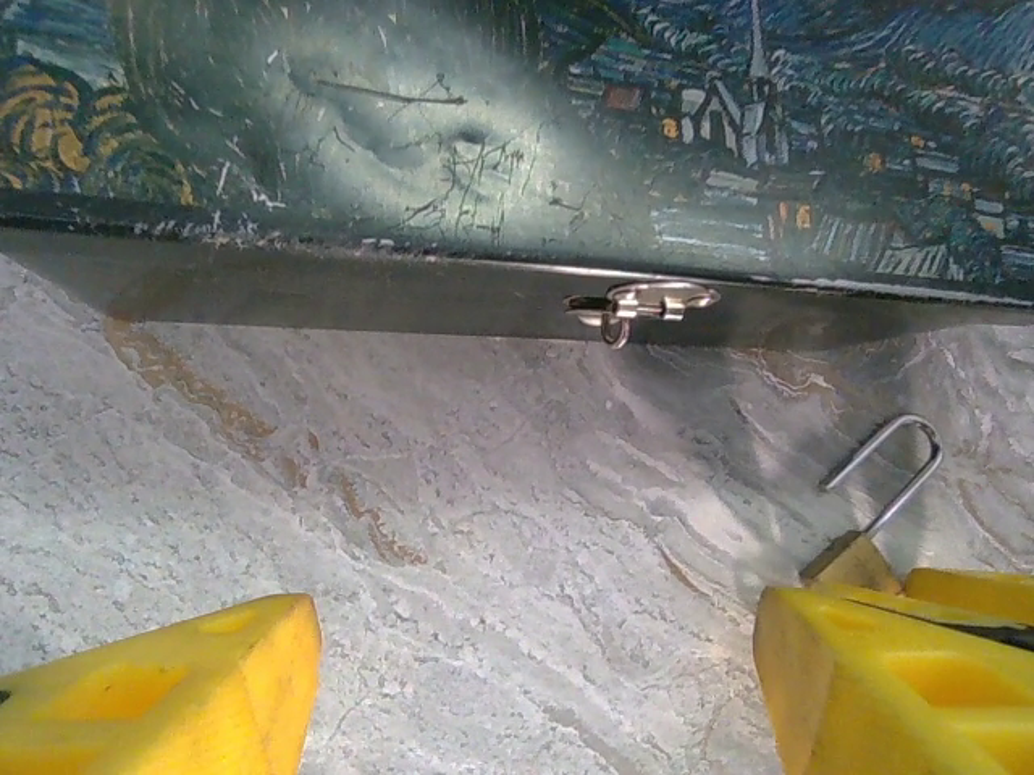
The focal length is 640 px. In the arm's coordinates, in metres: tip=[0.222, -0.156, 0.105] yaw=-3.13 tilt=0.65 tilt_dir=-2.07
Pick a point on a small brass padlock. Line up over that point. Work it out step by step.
Small brass padlock: pixel (852, 561)
Where the gripper would land: (419, 546)
Offset right in the picture ≈ 0.151 m
Offset up in the picture ≈ -0.011 m
Picture right, in the arm's axes = (cos(yaw), sin(yaw)) = (cos(-3.13), sin(-3.13)) = (-1.000, -0.012)
Picture up, in the arm's axes = (-sin(yaw), cos(yaw)) = (0.012, -1.000)
Move = offset right × picture right + offset up × picture up = 0.151 × (-1.000, -0.012) + (-0.011) × (0.012, -1.000) = (-0.151, 0.009) m
New position = tip + move = (0.222, -0.156) + (-0.151, 0.009) = (0.071, -0.147) m
Length of the move = √((-0.151)² + 0.009²) = 0.151 m
Lined up to begin with (within 0.02 m)? 0.151 ≥ 0.02, so no
